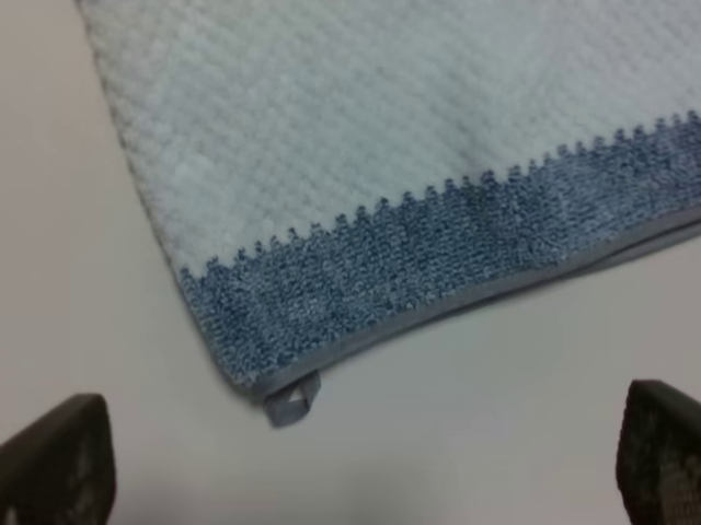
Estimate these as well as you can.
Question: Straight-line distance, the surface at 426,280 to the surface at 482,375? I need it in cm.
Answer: Straight line: 5.6 cm.

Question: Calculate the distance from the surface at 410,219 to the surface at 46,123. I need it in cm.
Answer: roughly 12.9 cm

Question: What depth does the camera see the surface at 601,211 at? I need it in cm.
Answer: Its depth is about 25.8 cm.

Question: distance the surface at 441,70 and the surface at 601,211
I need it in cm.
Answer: Straight line: 8.3 cm.

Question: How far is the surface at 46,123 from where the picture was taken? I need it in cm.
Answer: Depth: 22.6 cm.

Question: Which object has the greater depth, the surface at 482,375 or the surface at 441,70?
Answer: The surface at 482,375.

